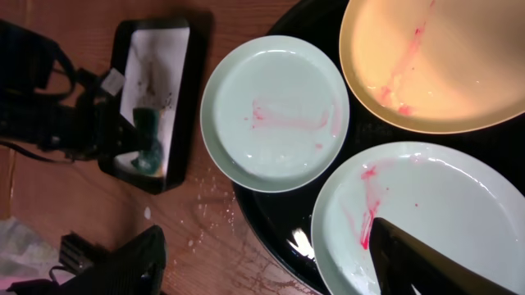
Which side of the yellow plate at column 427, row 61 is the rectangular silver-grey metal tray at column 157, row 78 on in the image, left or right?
left

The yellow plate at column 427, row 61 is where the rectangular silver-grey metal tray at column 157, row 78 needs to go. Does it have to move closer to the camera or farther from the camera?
closer

